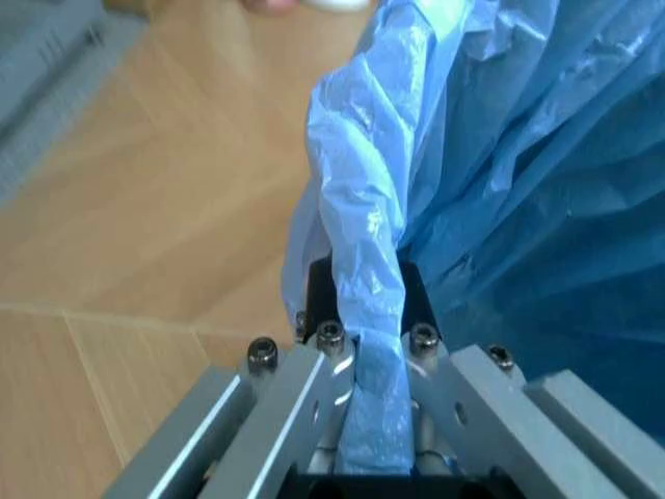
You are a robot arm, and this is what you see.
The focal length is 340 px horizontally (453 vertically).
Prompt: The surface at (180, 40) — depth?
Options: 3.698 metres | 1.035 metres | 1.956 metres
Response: 1.035 metres

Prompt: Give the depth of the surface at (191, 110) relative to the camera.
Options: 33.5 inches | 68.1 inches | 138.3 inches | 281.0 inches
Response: 33.5 inches

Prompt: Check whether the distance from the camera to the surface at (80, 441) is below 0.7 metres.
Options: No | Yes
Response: Yes

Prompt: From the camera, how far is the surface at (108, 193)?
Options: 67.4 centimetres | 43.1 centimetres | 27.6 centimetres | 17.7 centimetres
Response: 67.4 centimetres

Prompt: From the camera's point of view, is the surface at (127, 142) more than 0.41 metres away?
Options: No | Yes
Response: Yes

